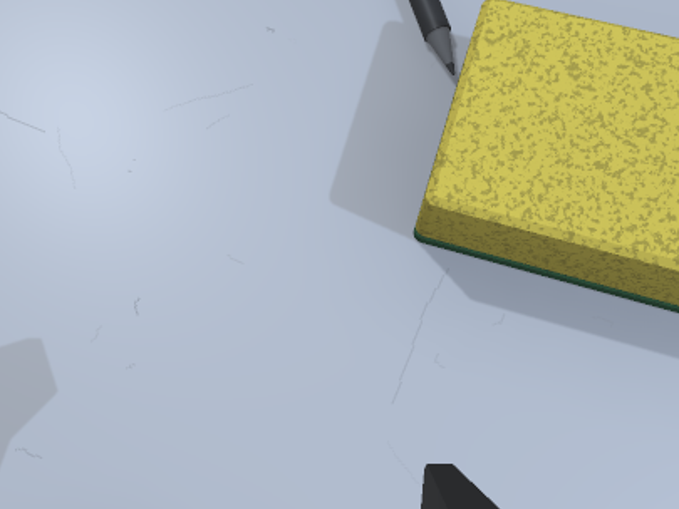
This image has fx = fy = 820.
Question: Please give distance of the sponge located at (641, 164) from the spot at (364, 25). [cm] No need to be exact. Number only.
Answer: 10

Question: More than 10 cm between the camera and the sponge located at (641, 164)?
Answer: Yep.

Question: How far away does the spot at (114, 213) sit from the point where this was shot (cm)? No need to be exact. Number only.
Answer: 27

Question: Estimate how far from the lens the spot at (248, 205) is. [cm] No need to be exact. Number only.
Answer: 27

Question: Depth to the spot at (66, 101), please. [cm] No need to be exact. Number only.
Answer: 28

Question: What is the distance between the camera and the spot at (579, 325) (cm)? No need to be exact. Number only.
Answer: 26

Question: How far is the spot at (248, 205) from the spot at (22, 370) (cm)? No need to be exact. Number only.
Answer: 9

